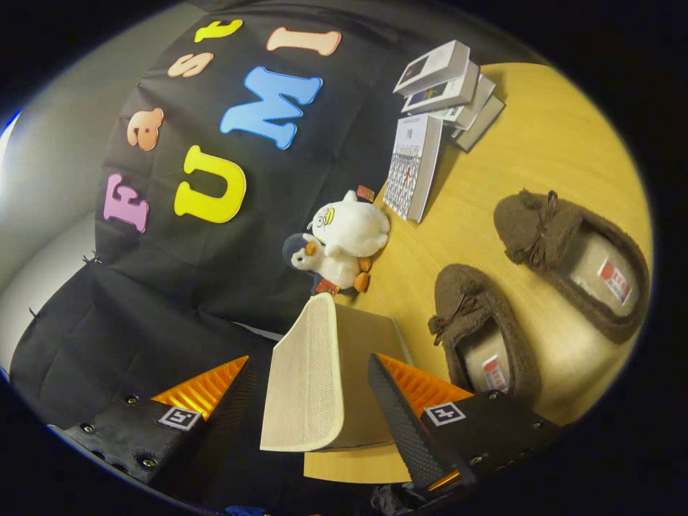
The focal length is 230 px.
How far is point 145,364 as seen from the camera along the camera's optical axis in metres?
0.567

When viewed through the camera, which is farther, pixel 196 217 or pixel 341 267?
pixel 196 217

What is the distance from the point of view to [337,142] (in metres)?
0.742

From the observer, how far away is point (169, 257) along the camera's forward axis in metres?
0.867

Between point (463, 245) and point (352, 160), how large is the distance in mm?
598

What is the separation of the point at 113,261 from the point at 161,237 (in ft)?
1.310

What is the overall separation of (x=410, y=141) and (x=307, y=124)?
45.2 cm

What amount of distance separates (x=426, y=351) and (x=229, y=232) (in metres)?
0.859

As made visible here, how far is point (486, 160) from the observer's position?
0.311 meters

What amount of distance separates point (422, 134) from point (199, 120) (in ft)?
2.676

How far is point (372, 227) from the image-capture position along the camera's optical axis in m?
0.542

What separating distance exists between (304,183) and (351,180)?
0.170m

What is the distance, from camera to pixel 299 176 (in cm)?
80.1

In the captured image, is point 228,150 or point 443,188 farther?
point 228,150

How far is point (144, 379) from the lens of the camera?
51.1cm

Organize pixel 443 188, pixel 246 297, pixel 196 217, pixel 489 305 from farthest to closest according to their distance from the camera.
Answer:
pixel 246 297
pixel 196 217
pixel 443 188
pixel 489 305

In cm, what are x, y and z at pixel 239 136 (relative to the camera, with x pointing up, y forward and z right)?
(52.2, 69.6, -36.2)

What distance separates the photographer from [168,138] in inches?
25.20

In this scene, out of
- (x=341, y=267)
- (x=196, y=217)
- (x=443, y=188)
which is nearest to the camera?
(x=443, y=188)

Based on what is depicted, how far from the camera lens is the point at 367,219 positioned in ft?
1.773

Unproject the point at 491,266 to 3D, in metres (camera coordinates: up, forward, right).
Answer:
(-0.011, 0.273, 0.200)

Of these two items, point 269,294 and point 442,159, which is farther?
point 269,294

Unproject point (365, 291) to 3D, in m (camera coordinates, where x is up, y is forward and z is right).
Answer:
(-0.093, 0.568, 0.053)
